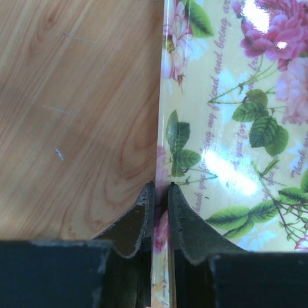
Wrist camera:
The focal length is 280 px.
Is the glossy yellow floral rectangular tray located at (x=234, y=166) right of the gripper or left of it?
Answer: Horizontally, the glossy yellow floral rectangular tray located at (x=234, y=166) is offset from the gripper to the right.
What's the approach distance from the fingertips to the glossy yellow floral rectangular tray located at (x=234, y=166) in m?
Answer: The approach depth from the fingertips to the glossy yellow floral rectangular tray located at (x=234, y=166) is about 0.008 m.
